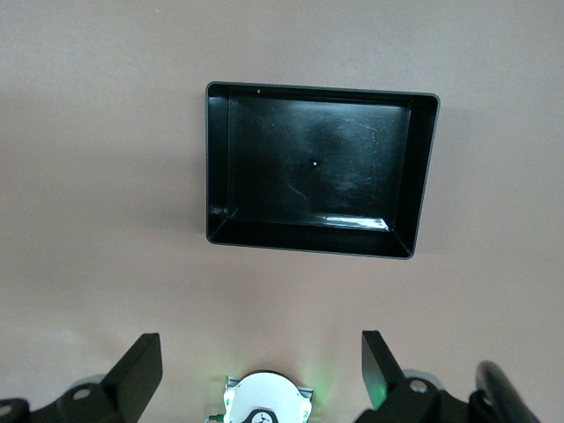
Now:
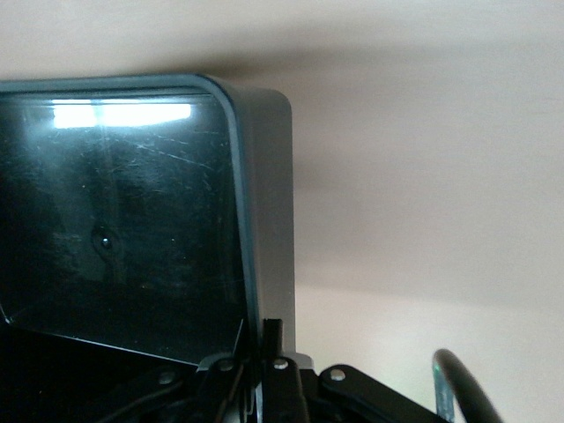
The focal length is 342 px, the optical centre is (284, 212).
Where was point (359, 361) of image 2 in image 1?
[288, 314]
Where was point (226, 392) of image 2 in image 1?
on the gripper
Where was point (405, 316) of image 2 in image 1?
[322, 272]
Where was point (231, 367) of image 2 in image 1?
on the gripper
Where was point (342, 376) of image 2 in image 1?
on the gripper
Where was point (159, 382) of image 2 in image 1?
on the gripper
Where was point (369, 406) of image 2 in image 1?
on the gripper
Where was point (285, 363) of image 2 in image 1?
on the gripper
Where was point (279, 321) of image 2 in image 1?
on the gripper
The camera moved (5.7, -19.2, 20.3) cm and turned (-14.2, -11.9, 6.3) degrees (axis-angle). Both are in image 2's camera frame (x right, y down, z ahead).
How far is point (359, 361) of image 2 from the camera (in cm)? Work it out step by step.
Same point in image 1: (288, 314)
Lens distortion: small
With the camera's turn undone = (288, 314) rotated by (14.2, 11.9, -6.3) degrees = (365, 223)
Parallax in y = 223 - 361 = -138 px
Pixels from centre = 223 - 212 = 11 px
Depth = (focal length * move down - pixels from centre * move ahead) / parallax = (342 * (-19.2) - 11 * 20.3) / (-138) = (-6566.4 - 223.3) / (-138) = -6789.7 / (-138) = 49.2 cm
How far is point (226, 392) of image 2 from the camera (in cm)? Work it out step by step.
Same point in image 1: it moves with the camera, so can't triangulate
Estimated depth ~ 9.9 cm
